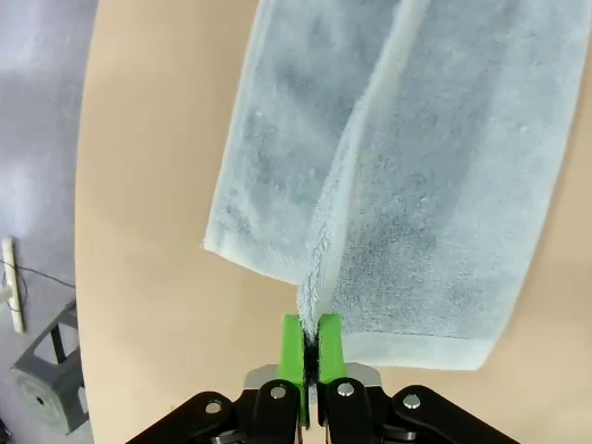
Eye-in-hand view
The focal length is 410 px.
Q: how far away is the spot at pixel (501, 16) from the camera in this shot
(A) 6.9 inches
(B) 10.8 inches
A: A
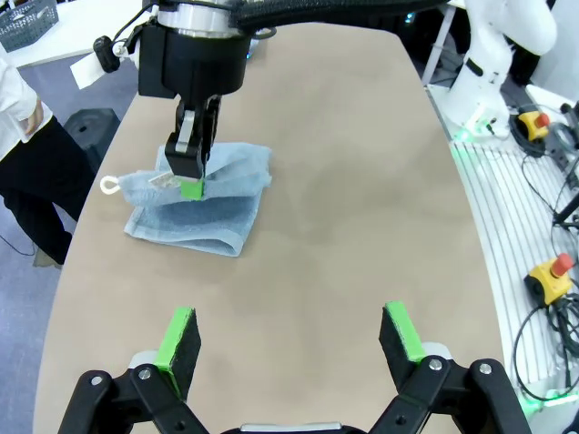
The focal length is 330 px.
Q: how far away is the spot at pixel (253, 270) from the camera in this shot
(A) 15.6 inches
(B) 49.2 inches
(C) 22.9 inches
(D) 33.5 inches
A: A
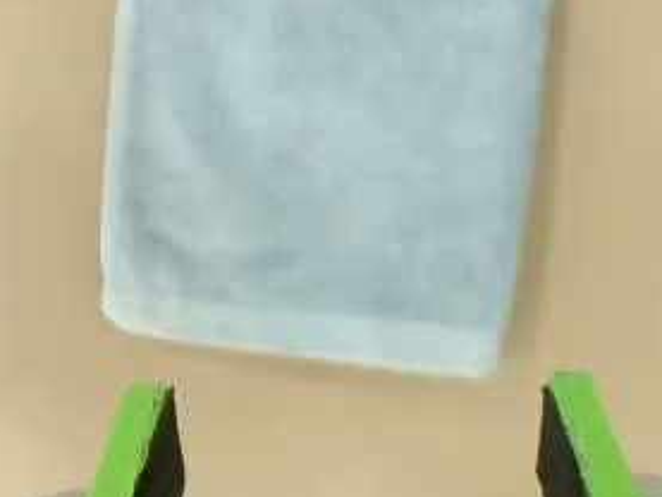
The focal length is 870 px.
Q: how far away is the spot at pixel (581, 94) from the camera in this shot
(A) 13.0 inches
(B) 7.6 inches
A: A
